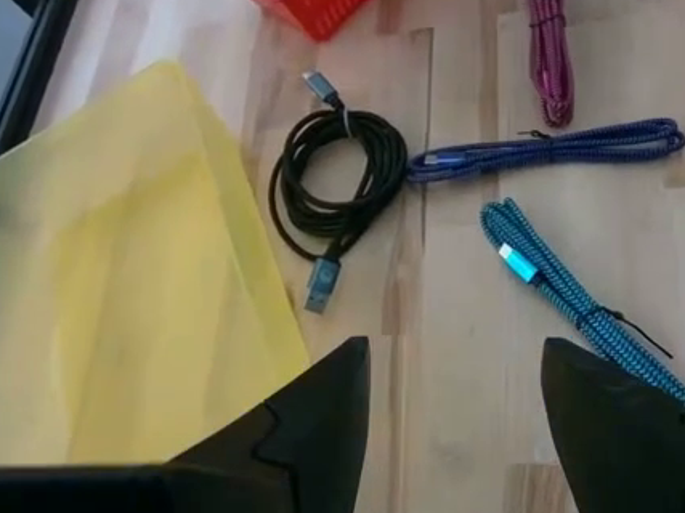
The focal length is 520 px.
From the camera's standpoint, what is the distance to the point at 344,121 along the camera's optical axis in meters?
0.340

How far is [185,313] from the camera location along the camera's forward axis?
1.152ft

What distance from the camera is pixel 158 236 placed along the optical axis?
385 millimetres

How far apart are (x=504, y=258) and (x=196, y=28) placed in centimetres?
34.3

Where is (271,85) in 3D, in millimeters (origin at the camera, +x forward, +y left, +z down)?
(399, 51, -127)

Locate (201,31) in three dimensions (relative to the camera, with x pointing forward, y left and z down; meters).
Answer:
(0.456, 0.116, -0.189)

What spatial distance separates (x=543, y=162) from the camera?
28.9 centimetres

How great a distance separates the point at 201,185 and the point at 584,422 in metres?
0.347

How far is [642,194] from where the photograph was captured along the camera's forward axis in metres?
0.260

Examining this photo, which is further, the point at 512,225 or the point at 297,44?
the point at 297,44

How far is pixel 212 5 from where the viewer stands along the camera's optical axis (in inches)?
18.26

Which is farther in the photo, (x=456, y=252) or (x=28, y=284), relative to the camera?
(x=28, y=284)

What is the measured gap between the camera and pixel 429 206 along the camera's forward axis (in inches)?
12.16

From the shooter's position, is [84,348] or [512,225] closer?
[512,225]

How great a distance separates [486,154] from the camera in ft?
0.966

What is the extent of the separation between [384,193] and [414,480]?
159 mm

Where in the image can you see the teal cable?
[575, 303]
